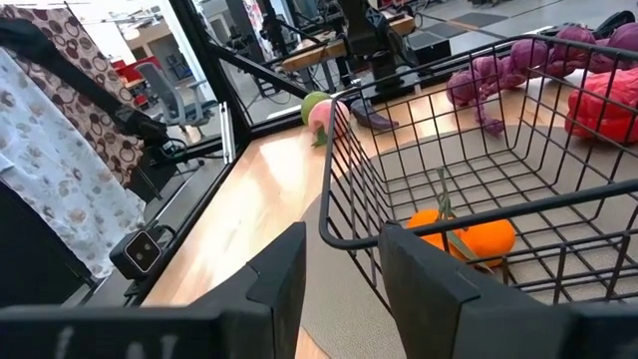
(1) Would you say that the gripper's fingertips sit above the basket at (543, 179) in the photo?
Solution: Nope
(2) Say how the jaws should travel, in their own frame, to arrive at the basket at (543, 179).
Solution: 0.225 m right, 0.060 m down, 0.212 m forward
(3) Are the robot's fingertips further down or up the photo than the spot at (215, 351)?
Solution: Up
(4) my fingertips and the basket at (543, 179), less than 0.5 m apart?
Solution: Yep
